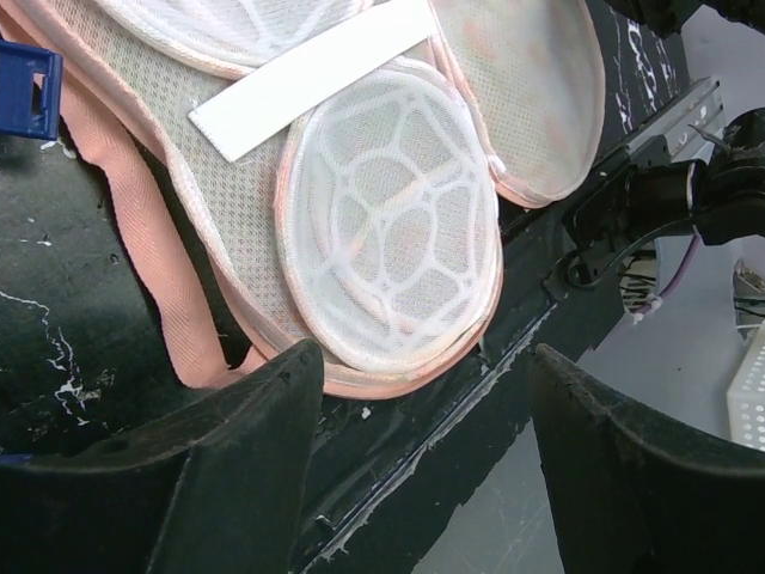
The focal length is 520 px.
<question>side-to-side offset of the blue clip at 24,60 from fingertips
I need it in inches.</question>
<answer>4.6 in left</answer>
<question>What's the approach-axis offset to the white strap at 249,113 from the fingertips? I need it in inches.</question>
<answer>3.6 in</answer>
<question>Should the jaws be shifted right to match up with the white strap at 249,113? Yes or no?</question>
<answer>no</answer>
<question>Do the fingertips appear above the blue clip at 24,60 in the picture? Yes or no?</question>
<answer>no</answer>
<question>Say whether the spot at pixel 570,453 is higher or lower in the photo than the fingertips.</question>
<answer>lower</answer>
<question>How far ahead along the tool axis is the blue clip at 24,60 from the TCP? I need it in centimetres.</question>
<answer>6.4 cm</answer>
